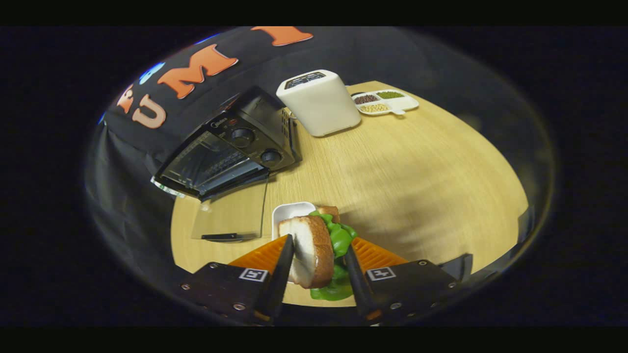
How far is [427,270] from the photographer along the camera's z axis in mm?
60

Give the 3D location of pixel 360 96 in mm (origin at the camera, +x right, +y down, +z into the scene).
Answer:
(128, -299, 405)

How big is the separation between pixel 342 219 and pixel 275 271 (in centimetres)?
17.2

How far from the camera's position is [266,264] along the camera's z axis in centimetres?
8.9

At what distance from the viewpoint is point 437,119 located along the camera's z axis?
0.259 m

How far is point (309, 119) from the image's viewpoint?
0.303 metres

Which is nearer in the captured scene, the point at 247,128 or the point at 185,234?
the point at 247,128

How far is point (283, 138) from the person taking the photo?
0.966ft

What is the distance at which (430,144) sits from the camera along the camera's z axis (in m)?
0.239

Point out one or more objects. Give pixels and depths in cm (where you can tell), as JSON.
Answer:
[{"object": "small white dish", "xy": [288, 214]}, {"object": "sandwich", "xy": [314, 250], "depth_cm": 10.9}, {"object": "oven", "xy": [230, 147]}, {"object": "tabletop", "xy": [417, 176], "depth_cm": 22.3}, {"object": "white divided tray", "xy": [387, 102], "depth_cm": 33.7}, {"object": "white boxy appliance", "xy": [319, 103], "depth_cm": 26.8}]

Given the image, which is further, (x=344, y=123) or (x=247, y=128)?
(x=344, y=123)

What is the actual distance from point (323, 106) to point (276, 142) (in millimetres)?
121

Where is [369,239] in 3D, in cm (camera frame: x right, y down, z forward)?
(7.3, 9.3, 20.7)

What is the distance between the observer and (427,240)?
0.556 feet

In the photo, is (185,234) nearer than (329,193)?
No

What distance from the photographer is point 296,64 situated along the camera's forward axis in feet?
1.524

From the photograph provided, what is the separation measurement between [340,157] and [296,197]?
0.123m

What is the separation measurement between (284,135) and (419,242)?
0.321 meters
